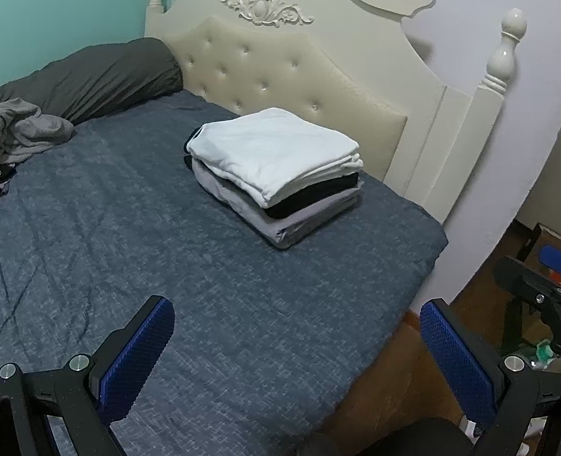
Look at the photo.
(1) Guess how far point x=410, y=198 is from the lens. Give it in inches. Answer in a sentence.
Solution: It's about 29.9 in away.
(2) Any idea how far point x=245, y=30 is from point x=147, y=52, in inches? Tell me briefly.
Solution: Approximately 17.3 in.
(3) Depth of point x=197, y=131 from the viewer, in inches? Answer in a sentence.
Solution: Point x=197, y=131 sits about 28.2 in away.
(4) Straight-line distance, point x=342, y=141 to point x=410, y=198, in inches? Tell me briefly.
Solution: ~12.3 in
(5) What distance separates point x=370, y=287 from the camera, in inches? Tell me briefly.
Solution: Close to 21.1 in.
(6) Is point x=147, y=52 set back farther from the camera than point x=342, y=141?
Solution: yes
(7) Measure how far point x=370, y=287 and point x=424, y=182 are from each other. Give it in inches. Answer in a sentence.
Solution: My estimate is 14.0 in.
